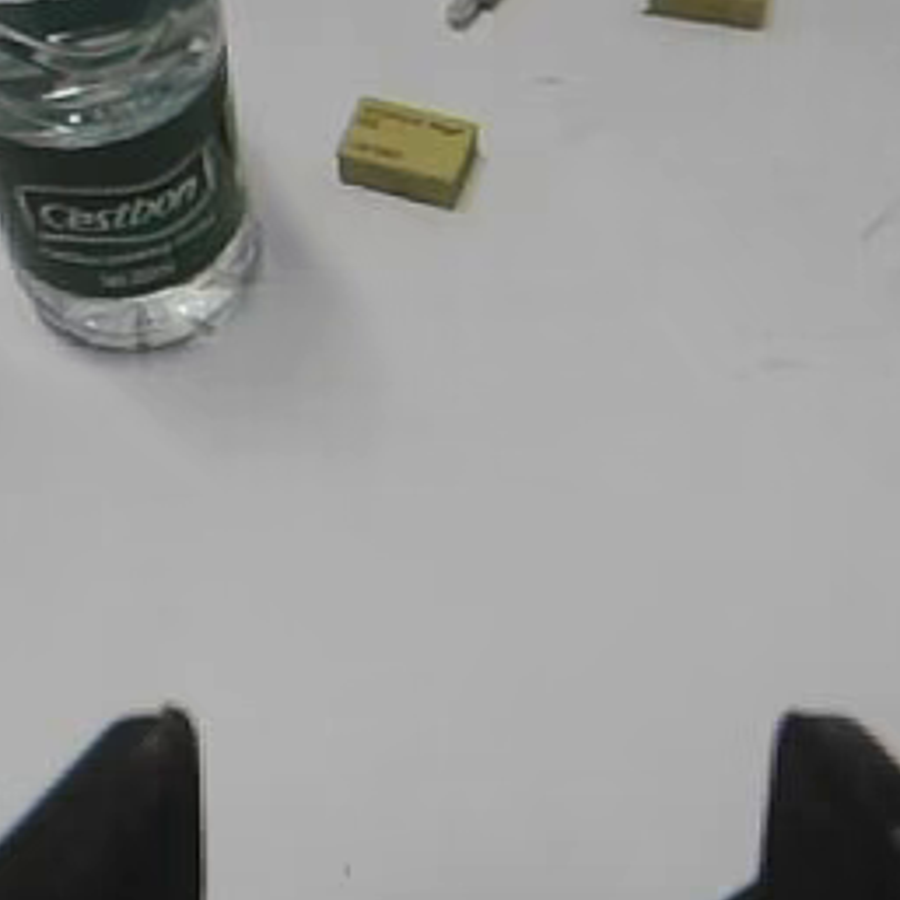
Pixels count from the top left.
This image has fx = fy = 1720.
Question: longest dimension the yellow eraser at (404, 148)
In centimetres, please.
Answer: approximately 3.2 cm

